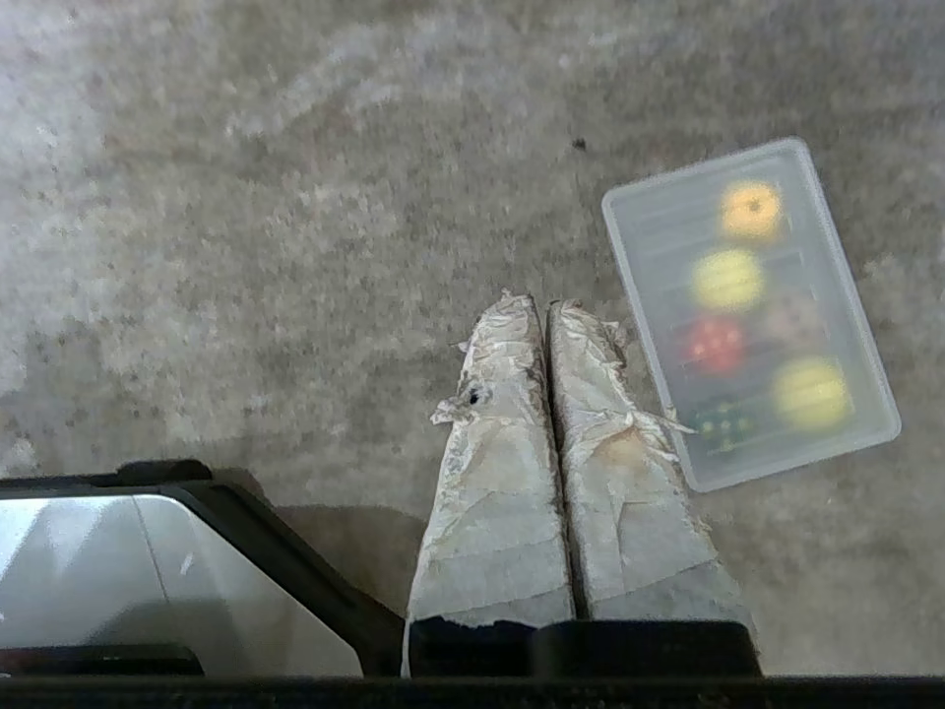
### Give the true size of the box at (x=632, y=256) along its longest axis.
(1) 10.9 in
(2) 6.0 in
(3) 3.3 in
1

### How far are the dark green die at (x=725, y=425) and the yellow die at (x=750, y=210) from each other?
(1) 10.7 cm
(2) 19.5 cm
2

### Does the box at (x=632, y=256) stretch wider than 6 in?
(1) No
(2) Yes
2

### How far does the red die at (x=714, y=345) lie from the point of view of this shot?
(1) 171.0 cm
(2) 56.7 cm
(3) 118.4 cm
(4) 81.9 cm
2

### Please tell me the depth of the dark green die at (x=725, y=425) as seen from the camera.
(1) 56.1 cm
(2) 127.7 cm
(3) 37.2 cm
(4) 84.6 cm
1

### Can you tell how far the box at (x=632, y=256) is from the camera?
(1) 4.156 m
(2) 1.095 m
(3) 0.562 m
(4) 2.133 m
3

